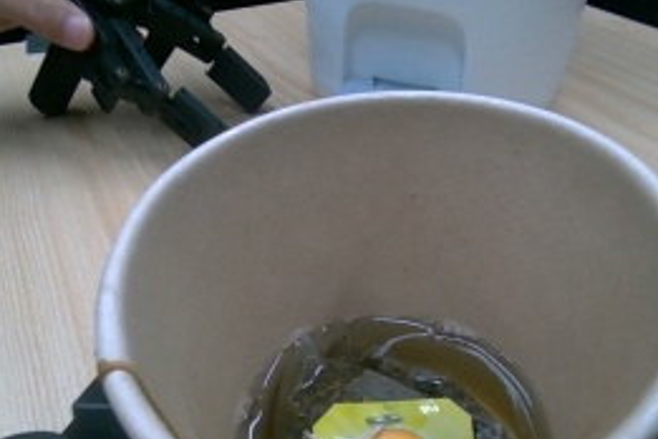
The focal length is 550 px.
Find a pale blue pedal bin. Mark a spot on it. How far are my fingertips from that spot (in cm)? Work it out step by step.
Where the fingertips would meet: pixel (375, 326), depth ≈ 11.2 cm
Pale blue pedal bin: pixel (442, 36), depth ≈ 30.3 cm
Forward = object depth − fingertip depth = 30.3 − 11.2 = 19.1 cm
Right of the fingertips ≈ 5.2 cm
Down from the fingertips ≈ -15.0 cm
Straight-line distance = √(forward² + right² + down²) = √(19.1² + 5.2² + (-15.0)²) = 24.8 cm
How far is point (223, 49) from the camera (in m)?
0.352
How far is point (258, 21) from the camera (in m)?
0.506
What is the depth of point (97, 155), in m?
0.326
